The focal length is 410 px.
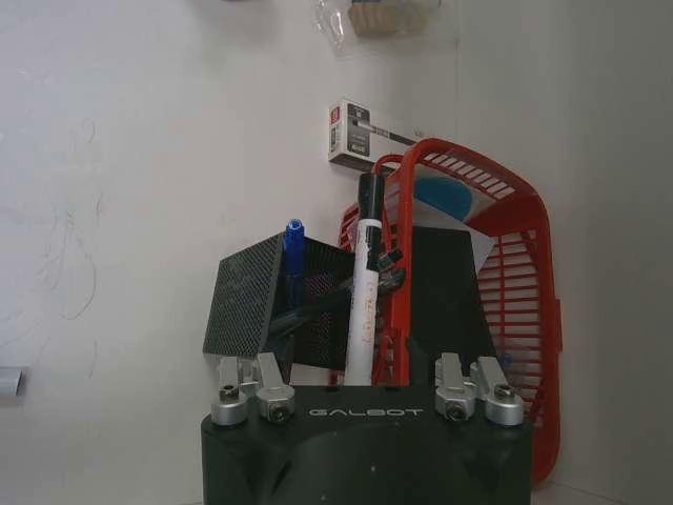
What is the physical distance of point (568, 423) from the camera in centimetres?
33.2

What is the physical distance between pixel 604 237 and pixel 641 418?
13.8cm

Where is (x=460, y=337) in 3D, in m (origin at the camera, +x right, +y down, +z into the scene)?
(0.117, 0.074, 0.376)

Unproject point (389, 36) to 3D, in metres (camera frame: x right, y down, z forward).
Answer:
(0.065, -0.249, 0.463)

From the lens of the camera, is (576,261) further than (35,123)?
Yes

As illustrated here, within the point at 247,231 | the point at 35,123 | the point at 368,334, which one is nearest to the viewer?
the point at 368,334

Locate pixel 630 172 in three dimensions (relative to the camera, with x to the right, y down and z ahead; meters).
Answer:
(0.239, -0.068, 0.327)

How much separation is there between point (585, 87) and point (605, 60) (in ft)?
0.082

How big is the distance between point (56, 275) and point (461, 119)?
1.472 feet

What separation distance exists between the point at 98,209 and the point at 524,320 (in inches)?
14.03

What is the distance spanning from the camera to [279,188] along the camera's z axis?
1.177ft

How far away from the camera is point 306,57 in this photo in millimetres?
399

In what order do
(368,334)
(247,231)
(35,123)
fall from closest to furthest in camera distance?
1. (368,334)
2. (35,123)
3. (247,231)

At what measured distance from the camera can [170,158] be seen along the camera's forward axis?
311 millimetres

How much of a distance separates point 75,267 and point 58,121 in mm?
99

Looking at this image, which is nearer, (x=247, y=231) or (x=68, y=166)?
(x=68, y=166)

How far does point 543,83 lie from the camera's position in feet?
1.349

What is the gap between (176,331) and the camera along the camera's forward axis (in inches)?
11.55

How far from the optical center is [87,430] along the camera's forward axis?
25.5cm

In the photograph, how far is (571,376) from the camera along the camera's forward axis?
33.6cm

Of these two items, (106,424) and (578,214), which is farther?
(578,214)

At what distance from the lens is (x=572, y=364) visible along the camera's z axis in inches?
13.27
